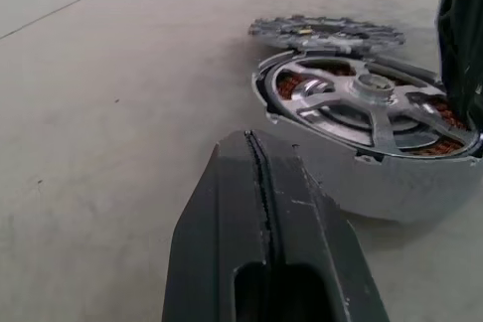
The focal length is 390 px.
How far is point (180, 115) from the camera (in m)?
0.209
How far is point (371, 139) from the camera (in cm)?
13.8
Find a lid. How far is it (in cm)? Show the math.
Position in the image: (299, 33)
Edge pixels: (248, 29), (404, 39)
Size in pixels = √((404 - 248)² + (39 - 29)²) = 156 px
Real size ≈ 10.1 cm
Distance = focal length · real size / size in pixels = 390 · 10.1 / 156 = 25.2 cm
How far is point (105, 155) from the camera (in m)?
0.188
